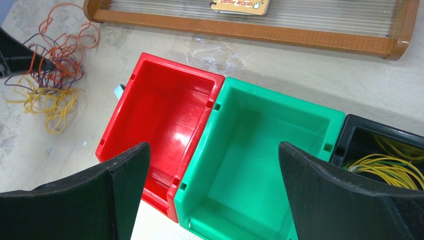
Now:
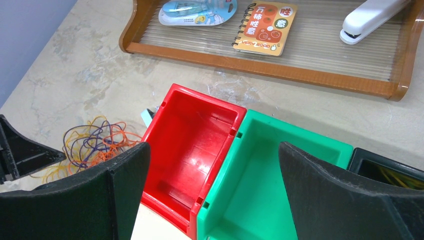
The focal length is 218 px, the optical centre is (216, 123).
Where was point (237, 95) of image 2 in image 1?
[219, 64]
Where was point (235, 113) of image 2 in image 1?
[213, 82]
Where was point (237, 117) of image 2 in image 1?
[215, 86]
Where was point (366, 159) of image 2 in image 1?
[359, 127]
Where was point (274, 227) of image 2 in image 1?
[261, 204]
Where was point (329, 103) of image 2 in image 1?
[320, 66]
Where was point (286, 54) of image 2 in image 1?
[271, 13]
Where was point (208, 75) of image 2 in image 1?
[186, 43]
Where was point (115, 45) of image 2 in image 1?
[82, 14]
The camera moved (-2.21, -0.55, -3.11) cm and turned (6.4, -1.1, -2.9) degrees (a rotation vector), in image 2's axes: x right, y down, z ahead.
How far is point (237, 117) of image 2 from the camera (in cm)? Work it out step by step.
Match in image 1: (215, 86)
Lens distortion: small
With the camera's turn undone = (215, 86) rotated by (-6.4, 1.1, 2.9) degrees = (220, 111)
Parallax in x = 220 - 237 = -17 px
Pixels from centre = 220 - 216 = 4 px
Depth = (focal length · move right - pixels from centre · move ahead) / parallax = (218 · (-2.21) - 4 · (-3.11)) / (-17) = (-481.78 - (-12.44)) / (-17) = -469.34 / (-17) = 27.6 cm
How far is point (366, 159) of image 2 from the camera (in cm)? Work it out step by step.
Match in image 1: (359, 127)
Lens distortion: small
With the camera's turn undone = (359, 127) rotated by (-6.4, 1.1, 2.9) degrees = (366, 159)
Parallax in x = 366 - 366 = 0 px, too small to triangulate
Depth ≈ 21.3 cm
